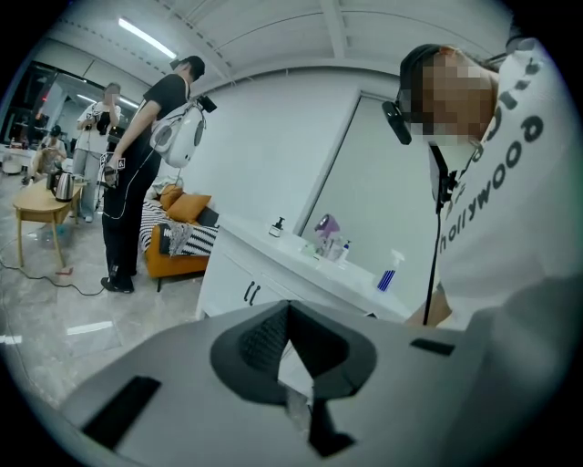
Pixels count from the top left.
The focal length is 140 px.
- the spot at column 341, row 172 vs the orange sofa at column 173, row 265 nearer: The orange sofa at column 173, row 265.
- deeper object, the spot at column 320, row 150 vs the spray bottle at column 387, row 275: The spot at column 320, row 150.
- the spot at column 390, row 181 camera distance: 986 millimetres.
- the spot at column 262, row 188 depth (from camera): 1196 millimetres.
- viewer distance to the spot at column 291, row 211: 1085 millimetres.
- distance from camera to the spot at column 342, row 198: 1126 millimetres.
